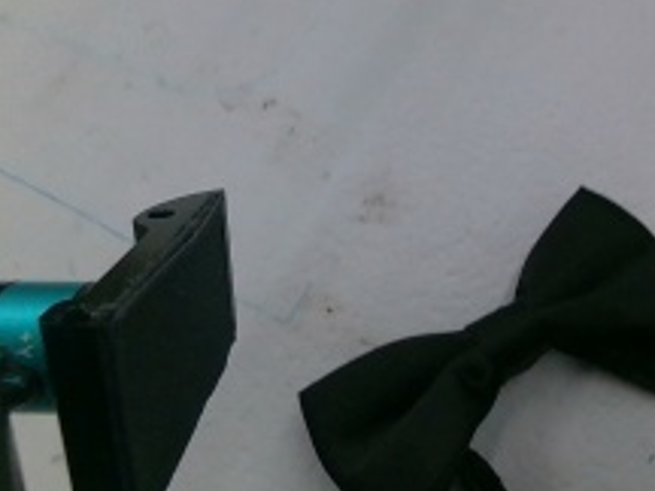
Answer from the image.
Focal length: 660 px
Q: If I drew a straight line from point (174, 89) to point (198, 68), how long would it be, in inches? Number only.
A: 0.5
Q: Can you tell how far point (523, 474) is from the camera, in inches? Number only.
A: 6.3
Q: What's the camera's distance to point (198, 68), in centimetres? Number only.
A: 23.8
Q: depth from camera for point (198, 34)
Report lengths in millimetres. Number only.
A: 244
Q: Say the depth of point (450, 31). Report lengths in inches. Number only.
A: 8.4
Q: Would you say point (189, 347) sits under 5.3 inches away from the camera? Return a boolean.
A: true
